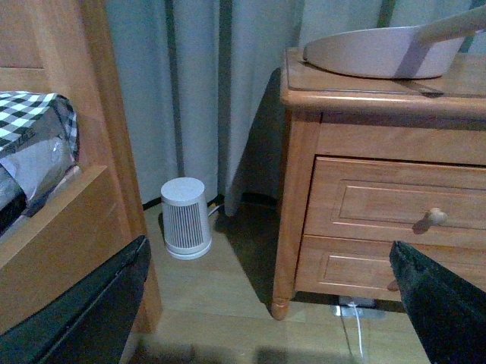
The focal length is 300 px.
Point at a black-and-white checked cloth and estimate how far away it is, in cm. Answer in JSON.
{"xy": [27, 112], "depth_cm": 31.4}
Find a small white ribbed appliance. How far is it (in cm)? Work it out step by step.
Position in the image: (186, 218)
Edges: (179, 177), (190, 258)
Size in the image = √((190 − 179)² + (258 − 177)²) = 82 px
Physical size ≈ 21.9 cm
Depth = focal length × physical size ÷ size in the image = 300 × 21.9 ÷ 82 = 80.1 cm
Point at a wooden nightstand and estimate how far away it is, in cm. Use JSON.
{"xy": [364, 197], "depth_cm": 44.9}
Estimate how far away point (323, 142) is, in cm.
40.9
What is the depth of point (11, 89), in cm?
36.2
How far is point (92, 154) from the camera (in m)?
0.39
